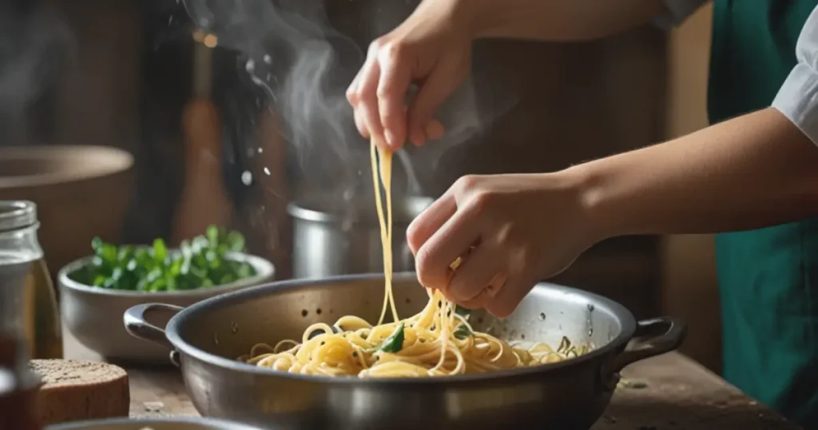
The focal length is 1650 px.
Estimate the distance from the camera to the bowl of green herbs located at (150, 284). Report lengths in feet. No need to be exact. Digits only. 5
